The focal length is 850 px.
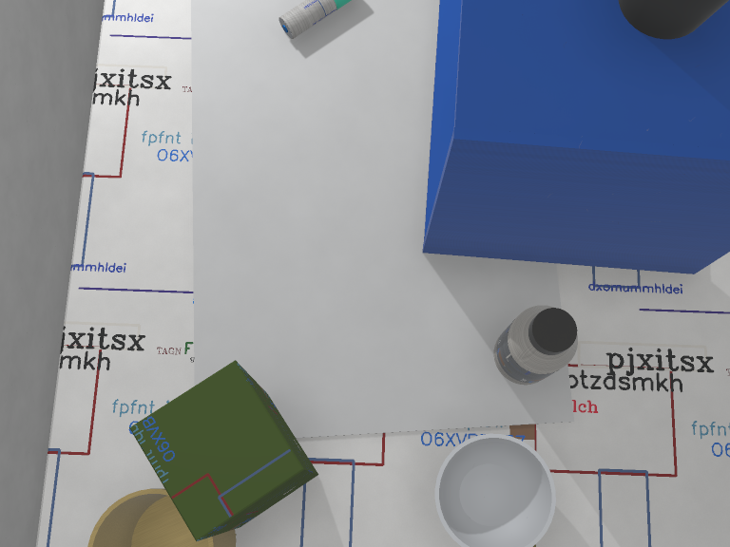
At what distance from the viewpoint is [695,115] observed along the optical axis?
0.467 m

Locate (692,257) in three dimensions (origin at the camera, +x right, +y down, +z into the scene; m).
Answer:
(0.247, -0.012, 0.639)

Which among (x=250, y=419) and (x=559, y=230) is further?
(x=559, y=230)

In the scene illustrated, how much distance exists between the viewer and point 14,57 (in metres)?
1.187

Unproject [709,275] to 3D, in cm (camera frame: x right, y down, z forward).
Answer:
(27.8, 0.2, 68.3)

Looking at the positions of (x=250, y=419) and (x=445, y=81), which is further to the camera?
(x=445, y=81)

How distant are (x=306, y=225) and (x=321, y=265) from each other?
1.41 inches

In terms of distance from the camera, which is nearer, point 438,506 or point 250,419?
point 250,419

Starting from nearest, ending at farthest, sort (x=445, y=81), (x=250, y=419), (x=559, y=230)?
1. (x=250, y=419)
2. (x=559, y=230)
3. (x=445, y=81)

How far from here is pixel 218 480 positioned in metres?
0.465

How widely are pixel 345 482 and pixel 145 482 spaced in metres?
0.150

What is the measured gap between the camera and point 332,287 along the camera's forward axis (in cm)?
67.7

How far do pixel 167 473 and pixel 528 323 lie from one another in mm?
259

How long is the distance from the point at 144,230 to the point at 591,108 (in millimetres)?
380

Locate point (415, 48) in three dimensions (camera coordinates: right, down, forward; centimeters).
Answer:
(4.4, -19.3, 72.9)

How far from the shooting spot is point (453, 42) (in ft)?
2.375

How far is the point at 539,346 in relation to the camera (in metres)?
0.560

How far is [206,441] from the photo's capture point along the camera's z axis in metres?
0.470

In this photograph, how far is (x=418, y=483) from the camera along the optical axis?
64.2cm

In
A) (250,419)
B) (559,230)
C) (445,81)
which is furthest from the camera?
(445,81)

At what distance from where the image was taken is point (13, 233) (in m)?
1.205

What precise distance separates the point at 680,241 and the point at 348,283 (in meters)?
0.251

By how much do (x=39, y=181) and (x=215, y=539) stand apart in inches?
35.54
